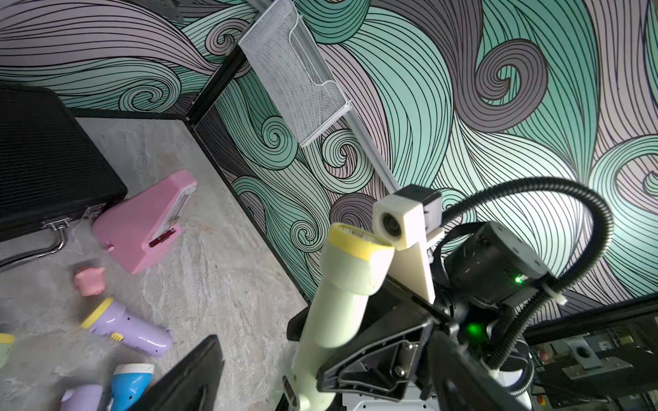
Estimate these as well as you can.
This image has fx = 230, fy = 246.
- how far is the hand from the lilac flashlight at pixel column 110, row 320 at the finger tips
No need to be exact.
- Roughly 415 millimetres.
- Work out how far left or right the pink metronome at pixel column 138, row 230 is from the claw. No need to be exact.
- Left by 304 millimetres.
- What depth would a depth sensor at the camera report for the pink metronome at pixel column 138, row 230? No need to be exact.
- Roughly 376 millimetres.
